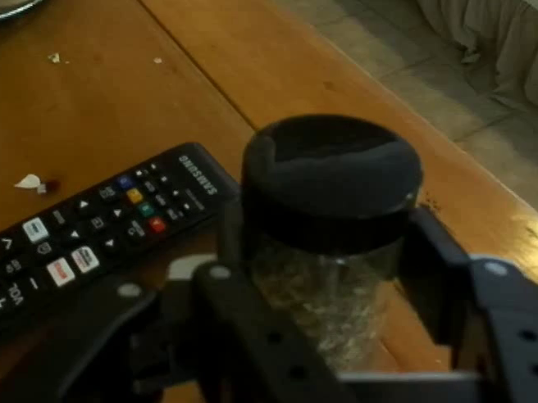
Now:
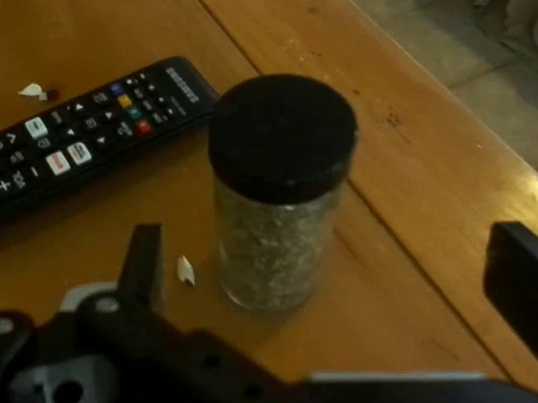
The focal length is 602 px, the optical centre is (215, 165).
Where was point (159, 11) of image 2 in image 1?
[165, 90]
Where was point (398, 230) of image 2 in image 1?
hidden
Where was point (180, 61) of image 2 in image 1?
[193, 148]
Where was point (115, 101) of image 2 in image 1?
[124, 196]
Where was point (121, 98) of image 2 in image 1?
[131, 192]
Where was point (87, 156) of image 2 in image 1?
[94, 262]
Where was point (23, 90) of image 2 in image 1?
[19, 182]
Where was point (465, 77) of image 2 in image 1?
[461, 134]
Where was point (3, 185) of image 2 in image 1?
out of view
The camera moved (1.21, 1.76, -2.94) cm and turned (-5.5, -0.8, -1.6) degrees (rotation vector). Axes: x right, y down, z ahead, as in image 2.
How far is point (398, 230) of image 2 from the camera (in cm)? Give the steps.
Match in image 1: hidden, so can't triangulate
Estimated depth: about 25.8 cm
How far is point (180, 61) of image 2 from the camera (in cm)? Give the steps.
Match in image 1: (193, 148)
Lens distortion: small
With the camera's turn undone = (193, 148) rotated by (5.5, 0.8, 1.6) degrees = (203, 89)
Shift in y = 89 - 61 = 28 px
Pixels from centre = 89 - 165 = -76 px
Depth = (focal length * move down - pixels from centre * move ahead) / shift = (602 * 1.76 - (-76) * (-2.94)) / 28 = (1059.52 - 223.44) / 28 = 836.08 / 28 = 29.9 cm
